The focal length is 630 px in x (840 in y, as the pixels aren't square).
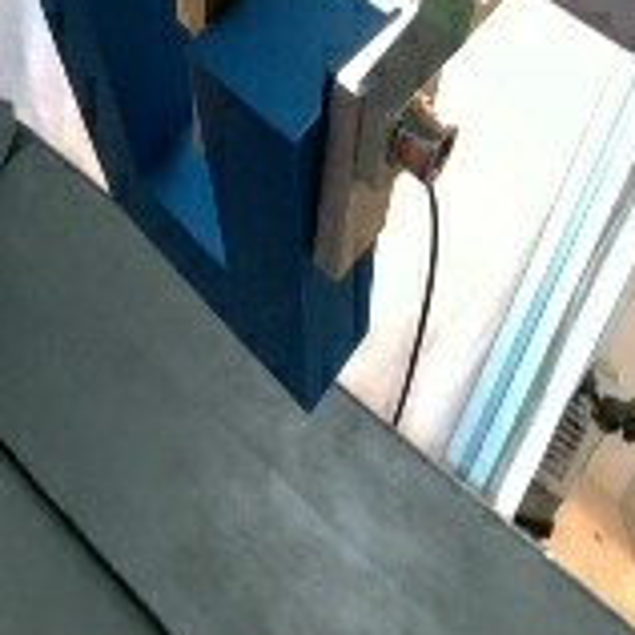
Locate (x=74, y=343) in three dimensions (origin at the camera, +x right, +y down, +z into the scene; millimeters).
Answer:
(-212, 17, 529)

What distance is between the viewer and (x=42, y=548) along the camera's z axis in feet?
1.424

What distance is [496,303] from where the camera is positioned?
561 millimetres

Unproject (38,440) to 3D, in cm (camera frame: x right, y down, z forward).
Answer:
(-22.6, 7.5, 48.8)

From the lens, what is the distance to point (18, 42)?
719mm

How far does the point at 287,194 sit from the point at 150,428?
0.401 meters

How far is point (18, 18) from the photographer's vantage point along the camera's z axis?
72.1 cm

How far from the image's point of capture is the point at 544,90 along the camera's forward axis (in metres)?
0.554

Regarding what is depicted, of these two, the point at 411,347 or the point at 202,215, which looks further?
the point at 411,347

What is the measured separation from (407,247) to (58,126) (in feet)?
1.327

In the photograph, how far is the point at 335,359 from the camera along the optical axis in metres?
0.191

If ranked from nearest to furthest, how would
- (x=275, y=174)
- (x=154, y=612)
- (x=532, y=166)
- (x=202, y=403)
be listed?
(x=275, y=174) → (x=154, y=612) → (x=202, y=403) → (x=532, y=166)

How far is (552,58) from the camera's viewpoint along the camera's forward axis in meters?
0.552

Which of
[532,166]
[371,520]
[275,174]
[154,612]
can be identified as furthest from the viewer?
[532,166]

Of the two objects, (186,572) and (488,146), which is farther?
(488,146)

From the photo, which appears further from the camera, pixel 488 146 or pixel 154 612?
pixel 488 146

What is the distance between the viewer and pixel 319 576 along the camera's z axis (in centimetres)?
45.7

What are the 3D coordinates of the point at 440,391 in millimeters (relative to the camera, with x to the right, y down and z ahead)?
(107, 49, 573)

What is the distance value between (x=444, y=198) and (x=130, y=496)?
1.092 ft

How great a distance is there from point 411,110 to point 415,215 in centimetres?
48.9

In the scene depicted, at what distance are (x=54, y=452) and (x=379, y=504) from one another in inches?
10.15

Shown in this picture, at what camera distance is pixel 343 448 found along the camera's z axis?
503 millimetres

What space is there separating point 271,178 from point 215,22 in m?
0.027
